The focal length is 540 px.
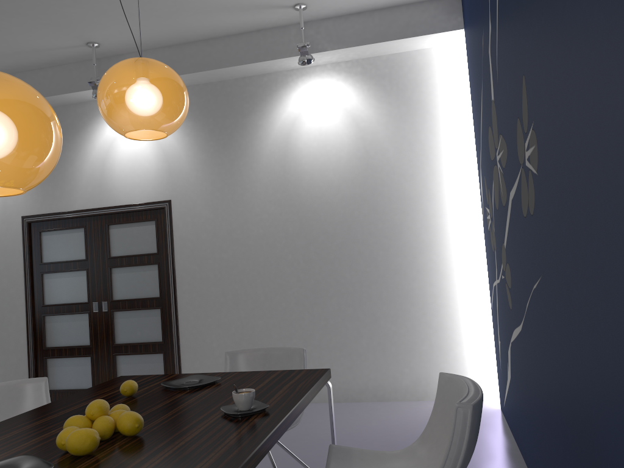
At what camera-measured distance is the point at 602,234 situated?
55.6 inches

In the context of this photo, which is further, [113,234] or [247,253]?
[113,234]

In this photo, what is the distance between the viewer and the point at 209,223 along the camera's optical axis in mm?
5373

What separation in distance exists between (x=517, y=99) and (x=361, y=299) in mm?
2876

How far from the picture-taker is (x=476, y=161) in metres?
4.84

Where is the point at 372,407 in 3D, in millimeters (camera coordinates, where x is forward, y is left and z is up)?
(4751, -533, -1530)

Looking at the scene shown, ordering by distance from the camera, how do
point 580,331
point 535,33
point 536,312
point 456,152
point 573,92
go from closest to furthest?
point 573,92
point 580,331
point 535,33
point 536,312
point 456,152

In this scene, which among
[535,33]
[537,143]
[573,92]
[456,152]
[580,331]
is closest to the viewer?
[573,92]

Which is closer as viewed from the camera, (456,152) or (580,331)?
(580,331)

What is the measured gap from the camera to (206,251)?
537cm

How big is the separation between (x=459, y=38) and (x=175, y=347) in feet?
13.0

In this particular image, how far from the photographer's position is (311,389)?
2200 mm

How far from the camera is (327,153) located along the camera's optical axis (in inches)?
202

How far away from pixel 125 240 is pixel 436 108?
337cm

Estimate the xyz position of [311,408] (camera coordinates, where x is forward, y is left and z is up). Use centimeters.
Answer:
(489, 0, -158)

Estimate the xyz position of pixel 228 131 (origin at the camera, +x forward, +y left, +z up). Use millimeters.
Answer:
(5369, 826, 1020)

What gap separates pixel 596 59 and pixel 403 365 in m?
3.92

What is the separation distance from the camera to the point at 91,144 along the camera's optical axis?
18.7ft

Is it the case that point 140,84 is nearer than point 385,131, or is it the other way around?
point 140,84

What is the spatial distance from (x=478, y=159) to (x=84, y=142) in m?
4.01

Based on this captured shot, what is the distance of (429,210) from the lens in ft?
16.1

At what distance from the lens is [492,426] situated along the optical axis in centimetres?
398

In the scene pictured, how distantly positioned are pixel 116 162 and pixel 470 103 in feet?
11.7
